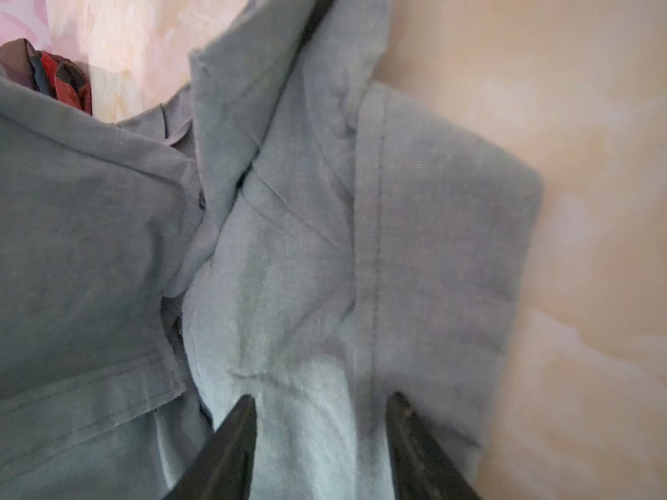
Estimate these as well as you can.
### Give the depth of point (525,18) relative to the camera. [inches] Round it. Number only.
3

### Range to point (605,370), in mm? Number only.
64

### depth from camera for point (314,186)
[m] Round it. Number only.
0.09

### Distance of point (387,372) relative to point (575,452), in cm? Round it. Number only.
5

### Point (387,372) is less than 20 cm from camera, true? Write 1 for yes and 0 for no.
1

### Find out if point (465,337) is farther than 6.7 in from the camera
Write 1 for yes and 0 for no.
0

